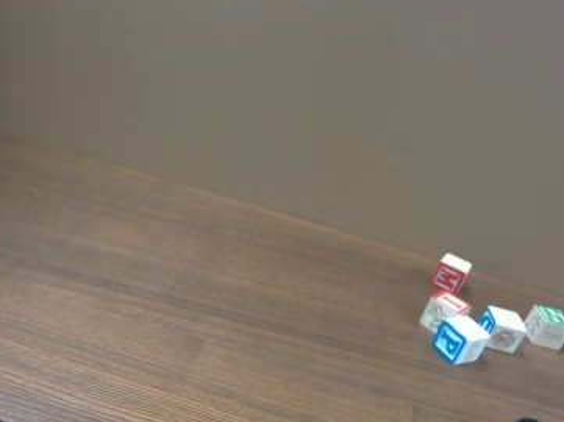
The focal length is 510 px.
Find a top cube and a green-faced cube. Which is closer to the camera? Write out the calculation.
Top cube: at (455, 266), depth ≈ 54.9 cm
Green-faced cube: at (549, 325), depth ≈ 49.6 cm
Depths: 49.6 < 54.9
Closer to the camera: green-faced cube
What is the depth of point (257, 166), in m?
0.624
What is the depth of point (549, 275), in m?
0.623
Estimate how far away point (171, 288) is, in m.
0.443
